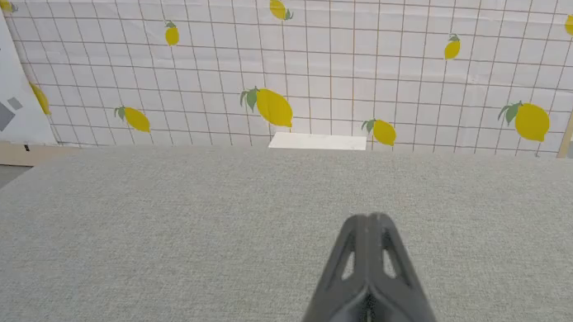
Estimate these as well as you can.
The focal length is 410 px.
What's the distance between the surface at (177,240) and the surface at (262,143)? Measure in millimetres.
Roughly 699mm.
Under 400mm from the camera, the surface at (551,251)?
yes
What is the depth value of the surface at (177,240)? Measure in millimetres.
About 305mm from the camera.
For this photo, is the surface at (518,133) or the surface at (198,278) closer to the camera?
Going with the surface at (198,278).
